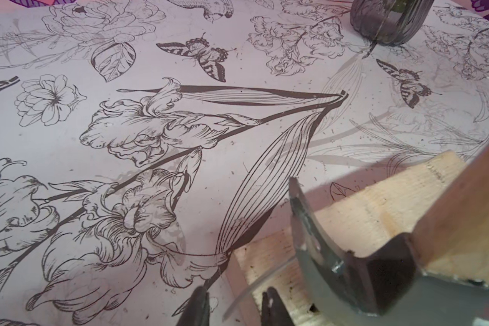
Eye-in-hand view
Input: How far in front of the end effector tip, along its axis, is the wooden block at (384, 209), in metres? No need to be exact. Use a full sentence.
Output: The forward distance from the fingertips along the gripper's pointing direction to the wooden block at (384, 209) is 0.07 metres.
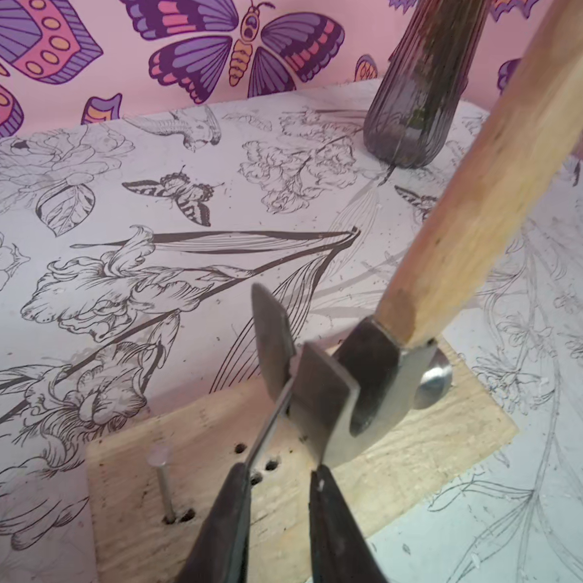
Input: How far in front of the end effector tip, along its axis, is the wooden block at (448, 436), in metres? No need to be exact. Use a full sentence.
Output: The forward distance from the fingertips along the gripper's pointing direction to the wooden block at (448, 436) is 0.06 metres.
